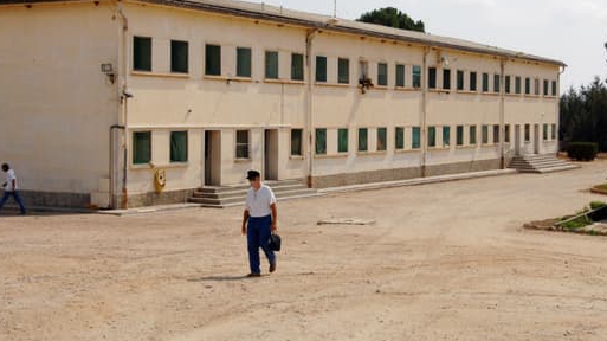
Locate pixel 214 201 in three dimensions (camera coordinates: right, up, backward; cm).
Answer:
(-270, -95, -2968)

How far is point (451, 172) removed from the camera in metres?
47.9

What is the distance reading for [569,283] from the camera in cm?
1574

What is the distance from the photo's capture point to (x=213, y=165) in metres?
31.5

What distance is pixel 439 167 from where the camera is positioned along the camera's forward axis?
46.7 meters

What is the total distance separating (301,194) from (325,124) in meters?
3.92

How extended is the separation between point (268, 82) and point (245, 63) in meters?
1.45

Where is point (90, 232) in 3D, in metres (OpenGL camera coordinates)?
(-4.90, -1.43, -22.48)

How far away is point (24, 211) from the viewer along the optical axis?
26310 millimetres

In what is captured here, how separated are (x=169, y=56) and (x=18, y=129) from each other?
4.93 m

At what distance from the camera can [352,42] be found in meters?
39.1

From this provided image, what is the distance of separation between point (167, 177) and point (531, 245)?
12137 mm

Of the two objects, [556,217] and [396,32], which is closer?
[556,217]

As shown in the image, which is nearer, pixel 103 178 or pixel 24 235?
pixel 24 235

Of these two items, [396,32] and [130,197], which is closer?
[130,197]

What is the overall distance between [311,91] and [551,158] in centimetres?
2788

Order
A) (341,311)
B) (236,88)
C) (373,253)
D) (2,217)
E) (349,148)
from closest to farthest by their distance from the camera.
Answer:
(341,311) → (373,253) → (2,217) → (236,88) → (349,148)

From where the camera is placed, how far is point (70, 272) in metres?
16.5

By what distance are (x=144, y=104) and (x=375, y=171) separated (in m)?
15.1

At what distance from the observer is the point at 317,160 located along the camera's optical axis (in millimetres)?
36846

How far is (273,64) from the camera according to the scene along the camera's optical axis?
1346 inches

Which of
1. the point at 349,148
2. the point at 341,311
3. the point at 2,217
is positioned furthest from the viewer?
the point at 349,148

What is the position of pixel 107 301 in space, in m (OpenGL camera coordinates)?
(-2.81, -1.87, -14.02)
